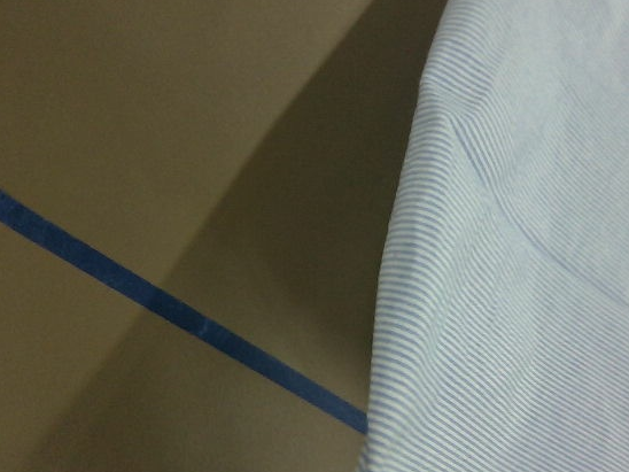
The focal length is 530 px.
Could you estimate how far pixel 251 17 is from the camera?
225mm

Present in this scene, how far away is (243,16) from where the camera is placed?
0.224 meters

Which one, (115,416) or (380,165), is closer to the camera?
(115,416)

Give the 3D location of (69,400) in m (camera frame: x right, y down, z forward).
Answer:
(-0.101, 0.067, 0.222)

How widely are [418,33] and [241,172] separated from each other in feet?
0.346

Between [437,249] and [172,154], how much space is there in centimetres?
11.6

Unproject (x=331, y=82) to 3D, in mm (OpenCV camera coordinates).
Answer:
(8, -69, 240)

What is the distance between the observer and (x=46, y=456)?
0.726ft

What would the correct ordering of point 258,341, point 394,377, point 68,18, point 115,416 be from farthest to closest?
point 258,341
point 115,416
point 68,18
point 394,377

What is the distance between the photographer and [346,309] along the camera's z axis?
0.860ft

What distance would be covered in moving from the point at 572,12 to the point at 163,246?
226mm

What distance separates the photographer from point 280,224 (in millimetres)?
245

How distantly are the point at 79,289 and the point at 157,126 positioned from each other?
0.073 metres

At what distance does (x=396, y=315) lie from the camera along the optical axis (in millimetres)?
177

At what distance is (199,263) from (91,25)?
0.104m

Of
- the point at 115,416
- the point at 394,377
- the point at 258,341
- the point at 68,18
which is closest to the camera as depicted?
the point at 394,377

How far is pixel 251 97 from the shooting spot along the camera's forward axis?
0.758 ft

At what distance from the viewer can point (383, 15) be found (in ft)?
0.794

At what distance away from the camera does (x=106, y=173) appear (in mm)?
218

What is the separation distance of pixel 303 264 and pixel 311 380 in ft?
0.184

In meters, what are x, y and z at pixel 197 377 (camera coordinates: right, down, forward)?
(-0.051, 0.062, 0.237)

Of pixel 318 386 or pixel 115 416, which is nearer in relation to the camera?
pixel 115 416
